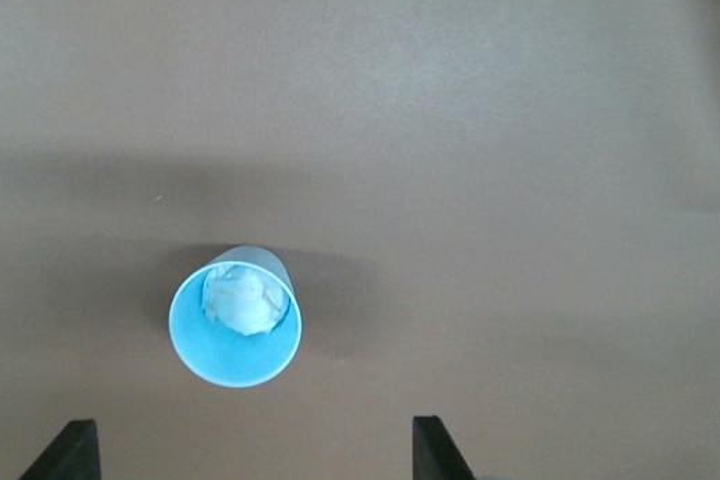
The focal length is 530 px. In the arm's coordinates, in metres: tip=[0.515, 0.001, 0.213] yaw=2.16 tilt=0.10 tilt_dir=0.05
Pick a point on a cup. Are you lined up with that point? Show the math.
Cup: pixel (236, 317)
Going straight down, the gripper lands at: (289, 254)
Gap right in the picture ≈ -0.036 m
Gap up in the picture ≈ -0.040 m
Picture right, in the arm's axes = (cos(yaw), sin(yaw)) = (cos(2.16), sin(2.16)) = (-0.556, 0.831)
Picture up, in the arm's axes = (-sin(yaw), cos(yaw)) = (-0.831, -0.556)
Move = gap right × picture right + gap up × picture up = -0.036 × (-0.556, 0.831) + (-0.040) × (-0.831, -0.556) = (0.053, -0.008) m
Target = tip + move = (0.515, 0.001) + (0.053, -0.008) = (0.568, -0.007) m
Distance to move = √(0.053² + (-0.008)²) = 0.054 m
Lined up (within 0.02 m)? 0.054 ≥ 0.02, so no
